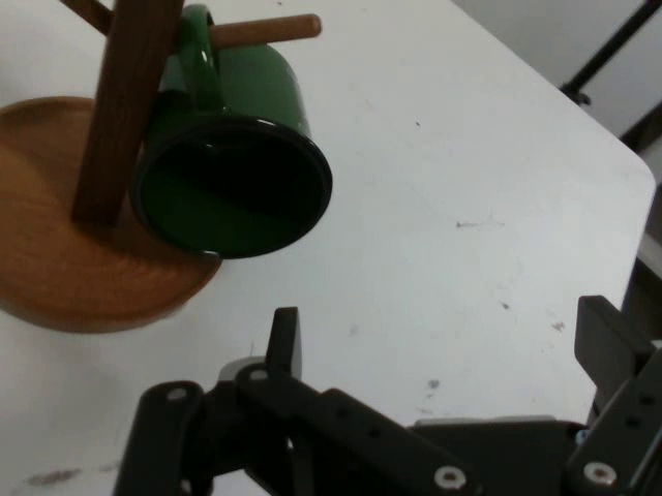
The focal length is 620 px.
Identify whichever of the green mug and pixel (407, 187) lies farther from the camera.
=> pixel (407, 187)
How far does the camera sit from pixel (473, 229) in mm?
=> about 503 mm
